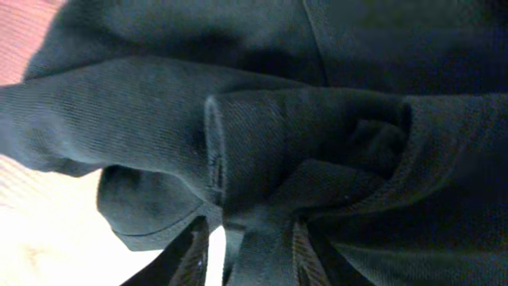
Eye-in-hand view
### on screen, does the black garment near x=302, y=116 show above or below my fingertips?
Above.

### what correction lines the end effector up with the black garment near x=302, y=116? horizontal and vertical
Right by 0.6 in, then up by 1.8 in.

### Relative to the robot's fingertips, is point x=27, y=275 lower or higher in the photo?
Lower.

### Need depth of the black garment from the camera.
3.1 in.

